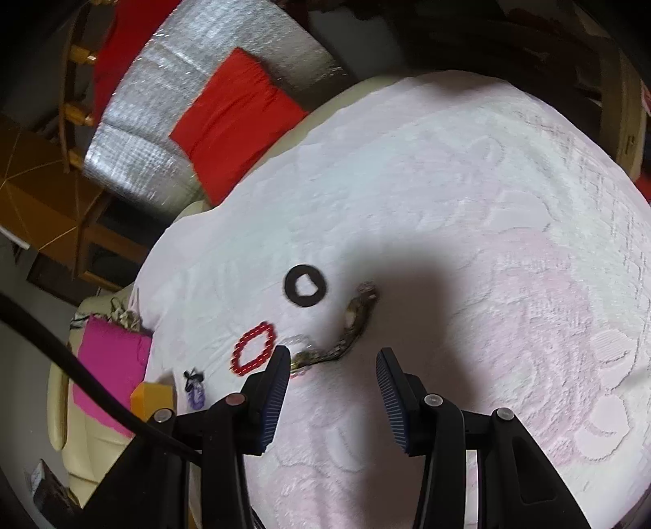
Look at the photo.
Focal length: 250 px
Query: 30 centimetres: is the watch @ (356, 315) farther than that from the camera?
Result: No
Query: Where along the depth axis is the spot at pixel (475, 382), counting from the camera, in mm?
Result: Approx. 127 millimetres
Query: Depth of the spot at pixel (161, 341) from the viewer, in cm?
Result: Approx. 53.3 centimetres
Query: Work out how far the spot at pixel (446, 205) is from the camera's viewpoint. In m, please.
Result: Approx. 0.180 metres
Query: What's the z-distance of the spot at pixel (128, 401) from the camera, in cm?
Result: Approx. 54.6 centimetres
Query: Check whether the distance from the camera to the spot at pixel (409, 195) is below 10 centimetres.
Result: No
